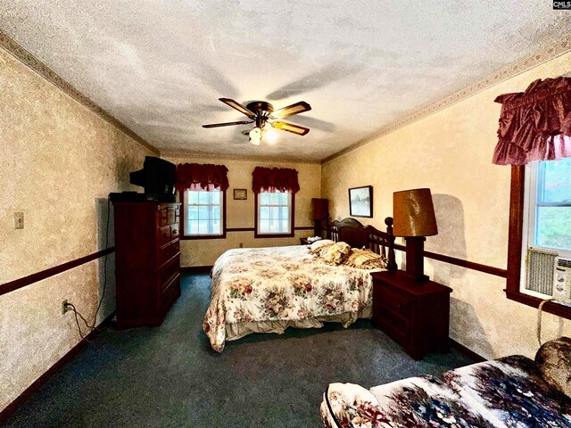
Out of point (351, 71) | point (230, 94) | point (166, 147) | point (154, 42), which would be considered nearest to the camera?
point (154, 42)

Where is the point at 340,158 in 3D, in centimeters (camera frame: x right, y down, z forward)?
(109, -111, 450)

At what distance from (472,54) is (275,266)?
2659 mm

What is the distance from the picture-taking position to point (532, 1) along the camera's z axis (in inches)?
47.0

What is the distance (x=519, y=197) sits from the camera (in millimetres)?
1725

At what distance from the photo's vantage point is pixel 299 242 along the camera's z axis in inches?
211

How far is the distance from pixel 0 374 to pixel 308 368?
212cm

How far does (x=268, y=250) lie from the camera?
377 cm

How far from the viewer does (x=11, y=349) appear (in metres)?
1.54

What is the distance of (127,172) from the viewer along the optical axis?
333cm

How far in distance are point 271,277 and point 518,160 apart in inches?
91.9

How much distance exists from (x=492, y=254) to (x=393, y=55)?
1.82 metres

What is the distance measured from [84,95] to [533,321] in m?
4.36

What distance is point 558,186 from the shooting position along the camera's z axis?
5.16 ft

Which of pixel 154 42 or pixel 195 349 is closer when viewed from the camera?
pixel 154 42

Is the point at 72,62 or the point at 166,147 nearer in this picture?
the point at 72,62

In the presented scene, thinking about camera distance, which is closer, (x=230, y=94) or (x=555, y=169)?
(x=555, y=169)

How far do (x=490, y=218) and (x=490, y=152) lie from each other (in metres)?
0.56

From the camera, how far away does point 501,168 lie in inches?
73.5

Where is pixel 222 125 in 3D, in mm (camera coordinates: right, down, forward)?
(-693, -979, 2492)

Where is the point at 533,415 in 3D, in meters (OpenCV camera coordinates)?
(1.12, 0.92, 1.02)

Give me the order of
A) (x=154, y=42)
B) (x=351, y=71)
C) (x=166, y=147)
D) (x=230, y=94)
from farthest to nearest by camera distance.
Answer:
1. (x=166, y=147)
2. (x=230, y=94)
3. (x=351, y=71)
4. (x=154, y=42)

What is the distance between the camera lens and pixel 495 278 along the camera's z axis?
6.24ft
